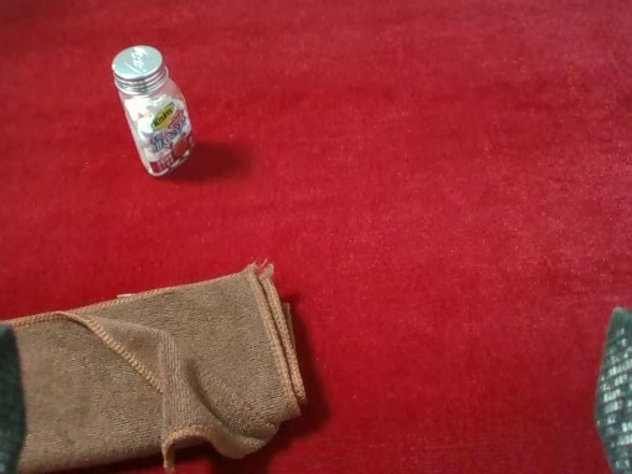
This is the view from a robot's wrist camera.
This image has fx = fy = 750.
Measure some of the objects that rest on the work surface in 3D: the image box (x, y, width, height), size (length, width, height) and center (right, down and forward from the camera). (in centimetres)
- small bottle: [112, 46, 82, 130]; [3.7, 3.2, 8.6]; [-10.4, -7.9, 48.6] cm

